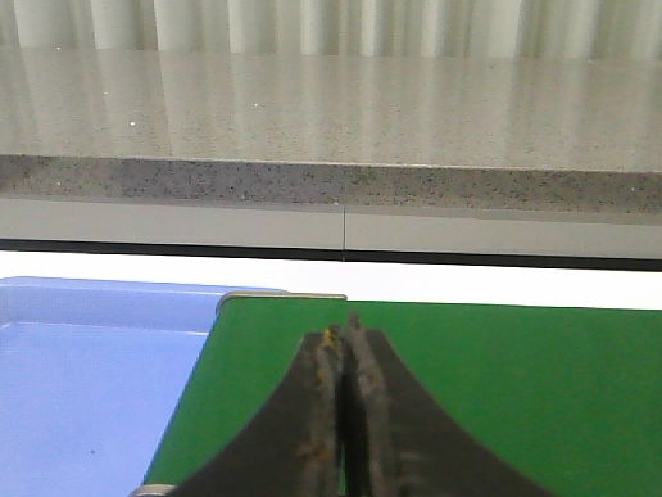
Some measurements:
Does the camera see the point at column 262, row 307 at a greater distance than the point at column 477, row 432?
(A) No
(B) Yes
B
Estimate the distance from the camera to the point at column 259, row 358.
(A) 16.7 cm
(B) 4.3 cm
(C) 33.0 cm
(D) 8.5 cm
C
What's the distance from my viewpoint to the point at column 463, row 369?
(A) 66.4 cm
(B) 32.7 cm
B
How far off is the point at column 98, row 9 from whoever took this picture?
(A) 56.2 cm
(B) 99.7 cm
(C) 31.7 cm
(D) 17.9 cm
B
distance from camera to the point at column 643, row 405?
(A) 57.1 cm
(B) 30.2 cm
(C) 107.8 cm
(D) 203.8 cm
B
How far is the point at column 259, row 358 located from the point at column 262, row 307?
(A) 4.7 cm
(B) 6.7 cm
A
